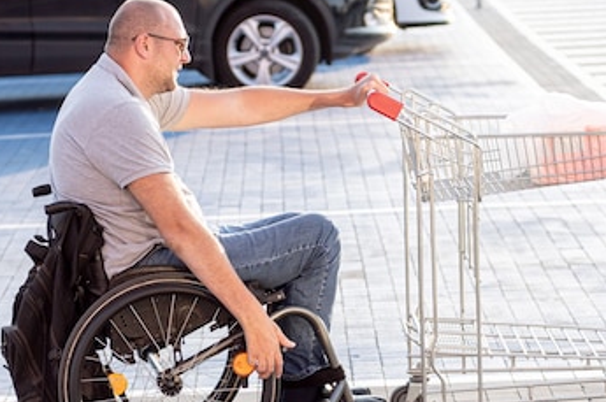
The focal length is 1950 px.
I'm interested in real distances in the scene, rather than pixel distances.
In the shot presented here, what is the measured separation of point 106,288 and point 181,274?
25 cm

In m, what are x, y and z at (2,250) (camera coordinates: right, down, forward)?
(-1.46, 0.24, 9.45)

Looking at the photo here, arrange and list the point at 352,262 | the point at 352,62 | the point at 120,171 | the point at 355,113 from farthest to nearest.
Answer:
the point at 352,62 > the point at 355,113 > the point at 352,262 > the point at 120,171

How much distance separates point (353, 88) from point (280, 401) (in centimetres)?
103

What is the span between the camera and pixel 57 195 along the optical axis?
19.8 ft

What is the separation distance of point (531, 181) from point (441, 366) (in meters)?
1.22

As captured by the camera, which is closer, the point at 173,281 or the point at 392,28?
the point at 173,281

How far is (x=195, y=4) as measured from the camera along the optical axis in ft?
46.4

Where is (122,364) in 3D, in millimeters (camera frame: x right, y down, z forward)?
(-571, 516, 6139)

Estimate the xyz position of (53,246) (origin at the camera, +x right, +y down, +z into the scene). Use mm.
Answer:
(-751, 138, 5843)

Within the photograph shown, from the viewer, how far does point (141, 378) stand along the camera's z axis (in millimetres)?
6487

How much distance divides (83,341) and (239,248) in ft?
1.89

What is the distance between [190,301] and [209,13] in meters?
8.49

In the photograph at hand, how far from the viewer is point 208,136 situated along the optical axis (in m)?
12.7

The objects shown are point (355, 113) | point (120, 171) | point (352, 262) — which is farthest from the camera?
point (355, 113)

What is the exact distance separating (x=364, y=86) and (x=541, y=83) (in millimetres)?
8525

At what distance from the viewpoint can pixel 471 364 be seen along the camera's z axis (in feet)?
23.1

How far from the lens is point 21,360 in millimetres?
5832

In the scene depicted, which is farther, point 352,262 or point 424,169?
point 352,262

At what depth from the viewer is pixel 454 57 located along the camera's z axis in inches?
647

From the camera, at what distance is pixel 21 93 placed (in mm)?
15477

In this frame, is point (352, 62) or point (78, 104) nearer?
point (78, 104)

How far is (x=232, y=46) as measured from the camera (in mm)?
14336
